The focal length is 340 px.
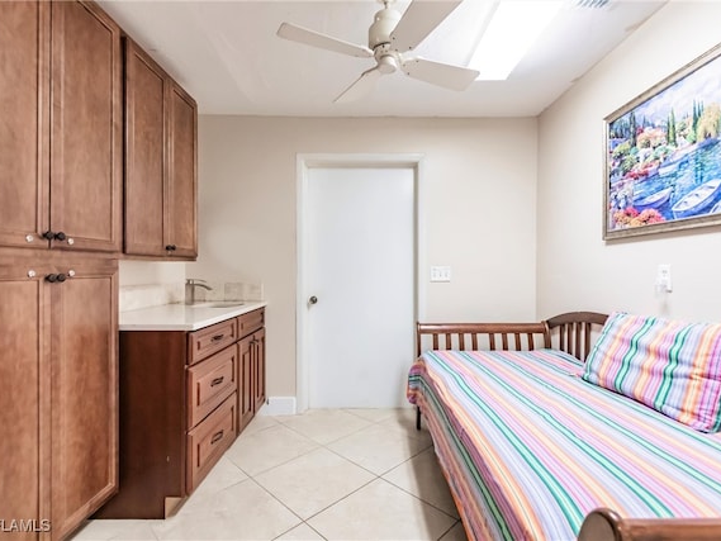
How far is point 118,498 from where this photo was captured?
1610mm

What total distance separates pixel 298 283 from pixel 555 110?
2.30 m

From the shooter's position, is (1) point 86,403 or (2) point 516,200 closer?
(1) point 86,403

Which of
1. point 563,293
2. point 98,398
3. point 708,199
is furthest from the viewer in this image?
point 563,293

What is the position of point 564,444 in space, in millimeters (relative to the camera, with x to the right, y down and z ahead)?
(650, 551, 1050)

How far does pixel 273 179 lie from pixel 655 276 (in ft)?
8.21

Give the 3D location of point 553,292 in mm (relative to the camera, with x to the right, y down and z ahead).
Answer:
(1422, 158, 2436)

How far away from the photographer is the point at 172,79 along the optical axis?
2.13m

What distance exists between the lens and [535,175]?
8.77 feet

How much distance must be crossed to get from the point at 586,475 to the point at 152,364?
5.72ft

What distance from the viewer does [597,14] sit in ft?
5.08

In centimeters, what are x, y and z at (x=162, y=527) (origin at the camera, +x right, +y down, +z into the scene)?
(-89, 117, 155)

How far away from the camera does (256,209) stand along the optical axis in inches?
106

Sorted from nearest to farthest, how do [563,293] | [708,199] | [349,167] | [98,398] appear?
1. [708,199]
2. [98,398]
3. [563,293]
4. [349,167]

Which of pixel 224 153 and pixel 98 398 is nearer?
pixel 98 398

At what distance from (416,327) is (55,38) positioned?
2451mm

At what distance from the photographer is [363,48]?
53.0 inches

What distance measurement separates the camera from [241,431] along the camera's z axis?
2.28m

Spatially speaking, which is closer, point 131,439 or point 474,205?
point 131,439

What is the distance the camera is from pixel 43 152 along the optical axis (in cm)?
122

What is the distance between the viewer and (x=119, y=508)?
161 centimetres

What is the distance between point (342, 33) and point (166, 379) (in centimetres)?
188

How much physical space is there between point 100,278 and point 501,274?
259 centimetres
